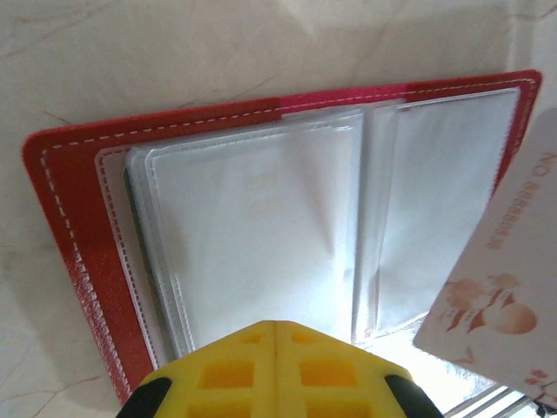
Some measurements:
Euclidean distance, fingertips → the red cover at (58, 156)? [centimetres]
6.9 centimetres
